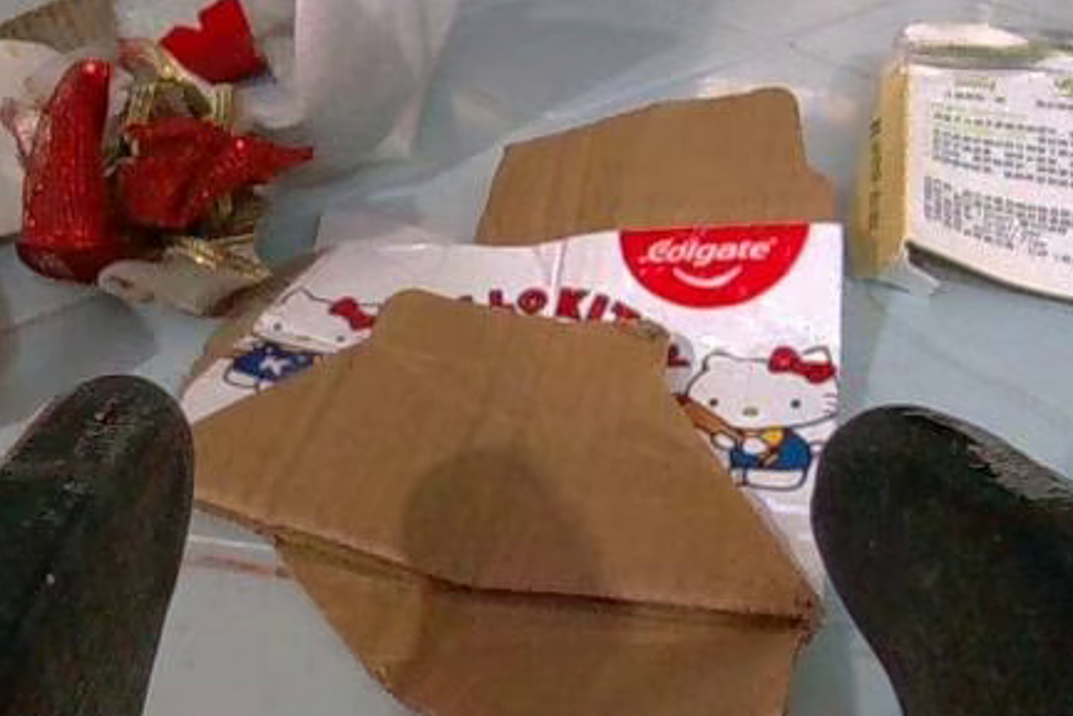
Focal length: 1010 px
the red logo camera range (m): 0.190
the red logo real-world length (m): 0.030
